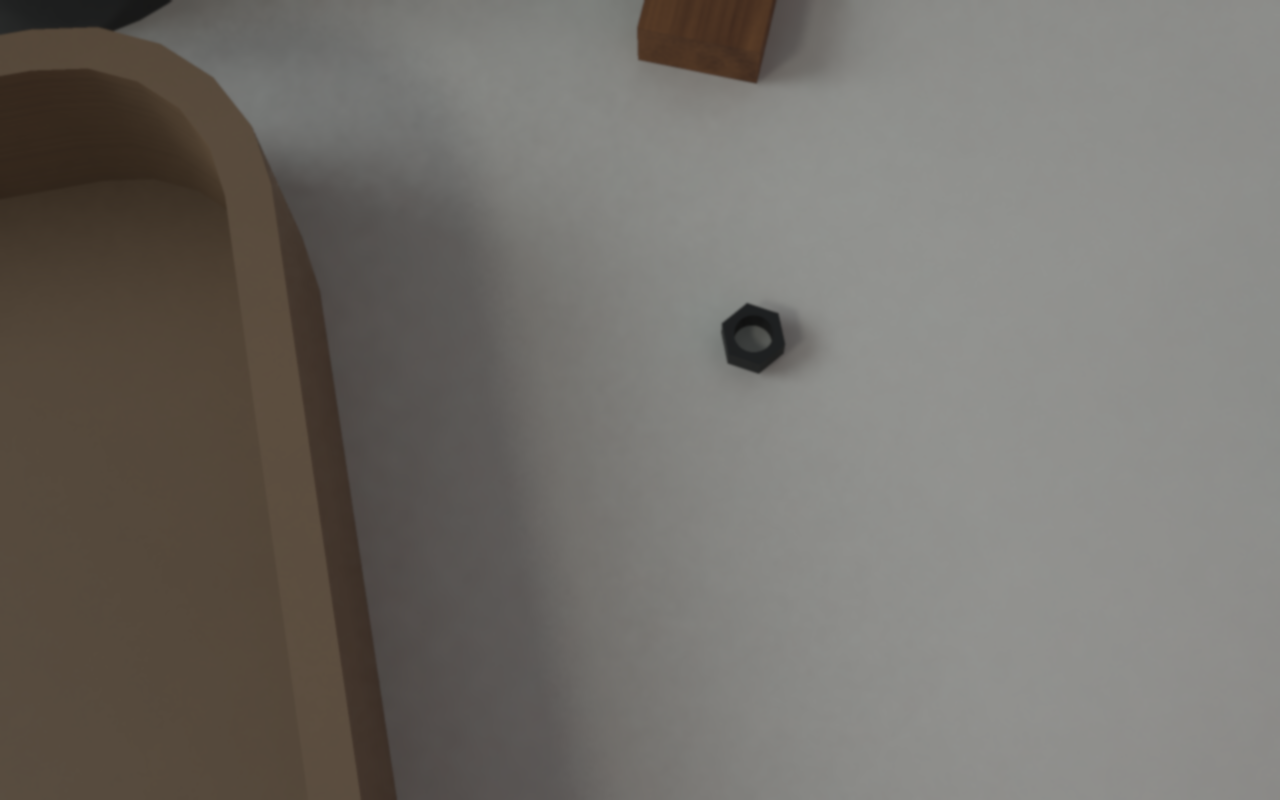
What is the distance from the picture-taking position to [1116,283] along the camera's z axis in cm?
33.3

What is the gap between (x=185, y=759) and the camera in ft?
1.009

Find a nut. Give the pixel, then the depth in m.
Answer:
[758, 320], 0.329 m

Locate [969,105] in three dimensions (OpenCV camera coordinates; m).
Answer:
(0.057, -0.051, 0.344)

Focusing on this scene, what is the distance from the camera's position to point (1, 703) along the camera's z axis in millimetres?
311

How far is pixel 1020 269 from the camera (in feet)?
1.097

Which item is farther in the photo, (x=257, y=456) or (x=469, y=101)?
(x=469, y=101)

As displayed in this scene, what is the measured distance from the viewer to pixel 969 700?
1.023 ft

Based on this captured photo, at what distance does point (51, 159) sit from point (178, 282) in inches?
1.13

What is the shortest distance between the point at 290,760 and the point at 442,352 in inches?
2.82

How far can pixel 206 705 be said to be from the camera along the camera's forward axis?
31.0 cm

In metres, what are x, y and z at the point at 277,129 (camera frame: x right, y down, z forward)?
(-0.063, -0.047, 0.344)

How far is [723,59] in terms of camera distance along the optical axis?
34.0 cm

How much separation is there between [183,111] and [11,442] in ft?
0.218

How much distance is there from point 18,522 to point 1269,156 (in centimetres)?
21.9

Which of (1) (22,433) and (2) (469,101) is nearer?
(1) (22,433)

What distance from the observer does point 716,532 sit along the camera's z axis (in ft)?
1.053
